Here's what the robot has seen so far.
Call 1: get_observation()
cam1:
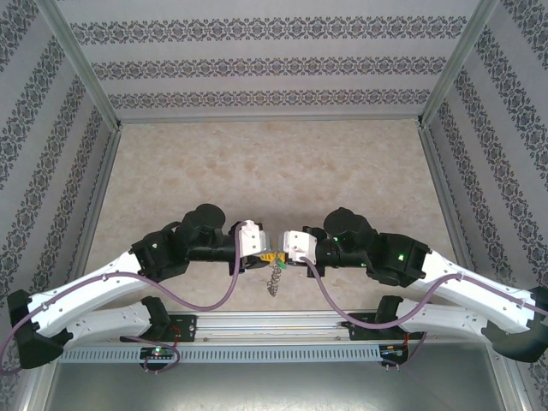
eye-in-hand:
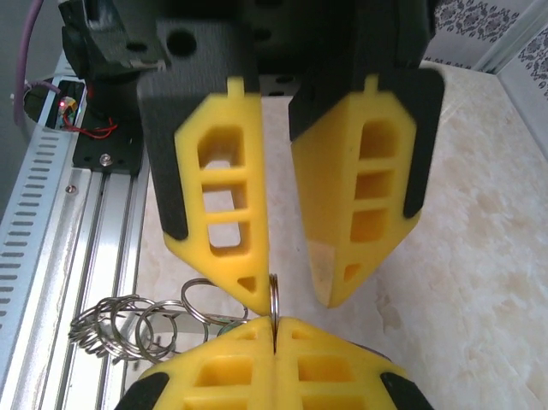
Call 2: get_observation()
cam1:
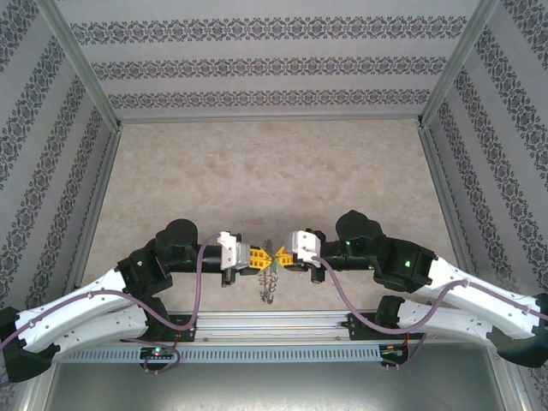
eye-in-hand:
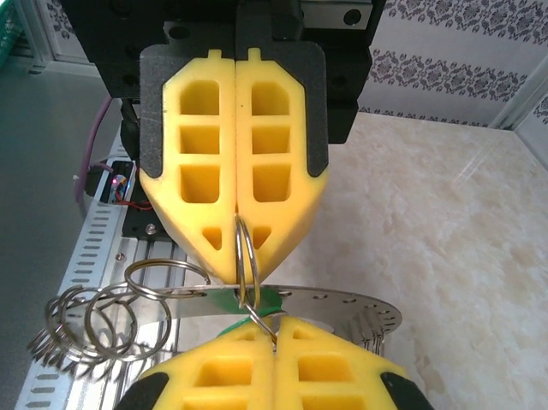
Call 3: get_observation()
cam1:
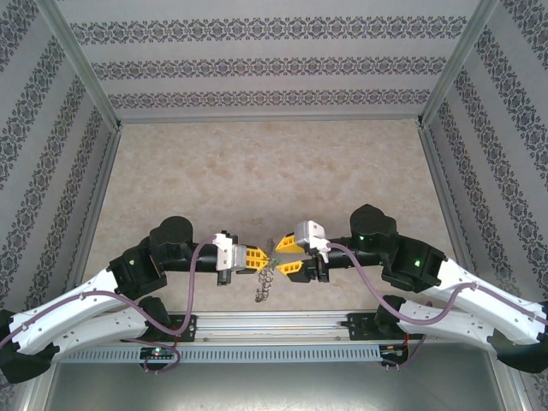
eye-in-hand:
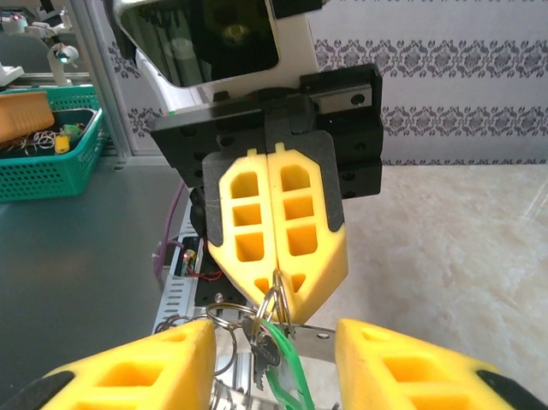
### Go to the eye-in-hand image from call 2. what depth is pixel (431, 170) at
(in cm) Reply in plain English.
From where the picture was taken, pixel (431, 170) is about 61.9 cm away.

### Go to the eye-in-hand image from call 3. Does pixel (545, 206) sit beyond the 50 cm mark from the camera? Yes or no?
yes

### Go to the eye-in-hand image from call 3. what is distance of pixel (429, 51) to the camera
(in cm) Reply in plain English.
The photo places pixel (429, 51) at a depth of 64.4 cm.

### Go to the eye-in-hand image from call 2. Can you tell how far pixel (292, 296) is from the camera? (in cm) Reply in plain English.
Pixel (292, 296) is at a depth of 10.8 cm.

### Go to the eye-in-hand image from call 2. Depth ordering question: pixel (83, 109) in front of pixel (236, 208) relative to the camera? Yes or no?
no

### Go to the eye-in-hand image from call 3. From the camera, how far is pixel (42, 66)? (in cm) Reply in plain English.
The photo places pixel (42, 66) at a depth of 113.2 cm.

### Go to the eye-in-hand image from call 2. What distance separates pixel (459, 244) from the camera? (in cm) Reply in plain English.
The camera is separated from pixel (459, 244) by 51.1 cm.

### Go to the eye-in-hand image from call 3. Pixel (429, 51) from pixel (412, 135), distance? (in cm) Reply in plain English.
The straight-line distance between pixel (429, 51) and pixel (412, 135) is 18.1 cm.

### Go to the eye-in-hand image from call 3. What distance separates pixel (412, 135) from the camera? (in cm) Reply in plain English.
From where the picture was taken, pixel (412, 135) is about 76.1 cm away.

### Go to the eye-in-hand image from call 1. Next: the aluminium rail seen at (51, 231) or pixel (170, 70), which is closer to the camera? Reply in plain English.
Between the aluminium rail seen at (51, 231) and pixel (170, 70), the one more in the foreground is pixel (170, 70).

